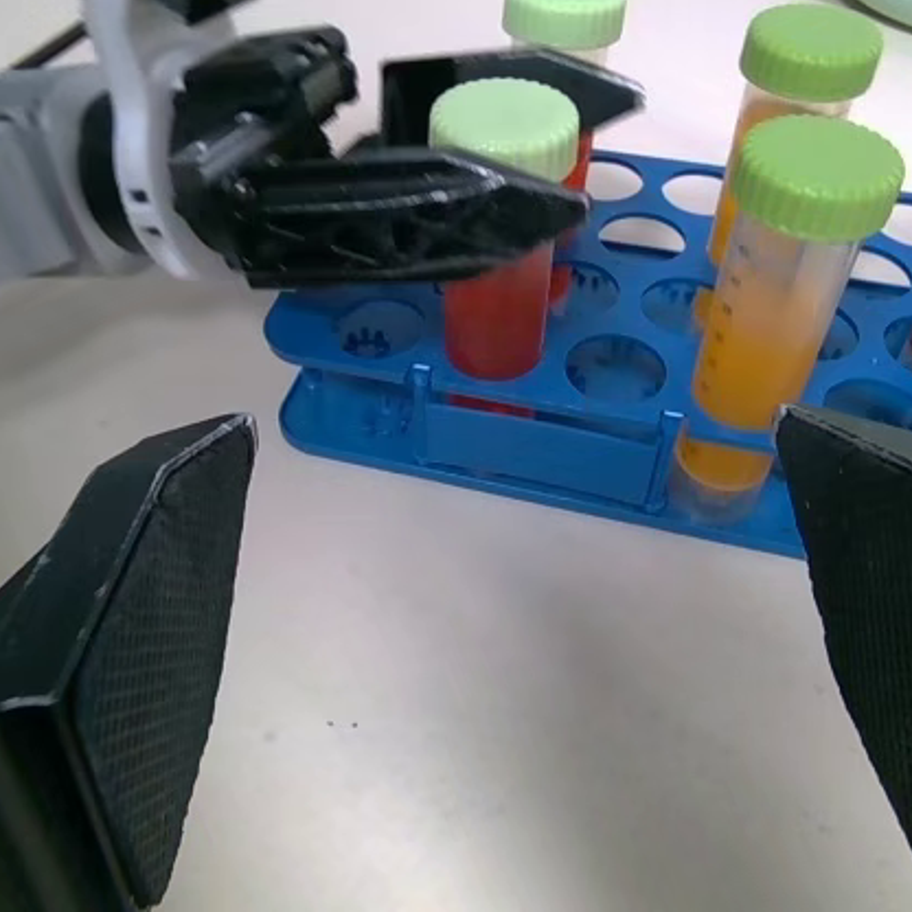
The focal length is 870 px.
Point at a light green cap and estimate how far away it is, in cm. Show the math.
Pixel: (555, 7)
Endpoints: (505, 10), (625, 10)
Size in pixels = 625 - 505 = 120 px
Actual size ≈ 3.2 cm
Depth = focal length × actual size / size in pixels = 870 × 3.2 / 120 = 23.2 cm
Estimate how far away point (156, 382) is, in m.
0.290
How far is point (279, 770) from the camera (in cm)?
20.0
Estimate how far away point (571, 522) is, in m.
0.247
